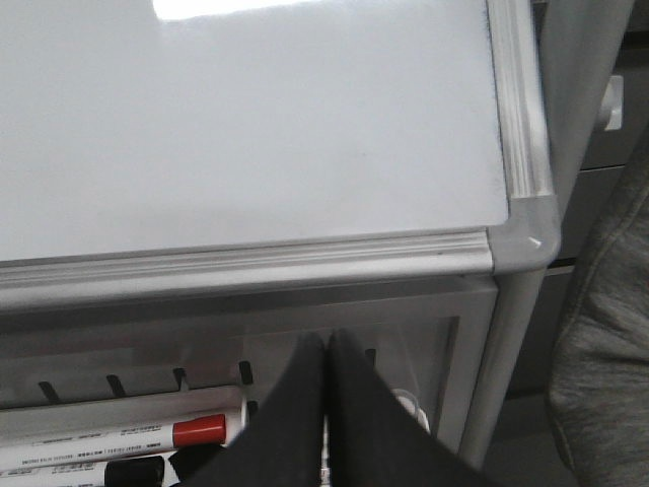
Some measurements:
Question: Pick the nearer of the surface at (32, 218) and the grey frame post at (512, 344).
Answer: surface at (32, 218)

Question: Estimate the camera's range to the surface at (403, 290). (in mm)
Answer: 246

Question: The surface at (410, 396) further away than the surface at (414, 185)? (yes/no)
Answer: yes

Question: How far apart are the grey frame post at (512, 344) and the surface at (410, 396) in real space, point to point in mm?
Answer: 80

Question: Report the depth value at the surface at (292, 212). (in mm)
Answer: 208

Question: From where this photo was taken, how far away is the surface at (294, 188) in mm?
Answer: 209

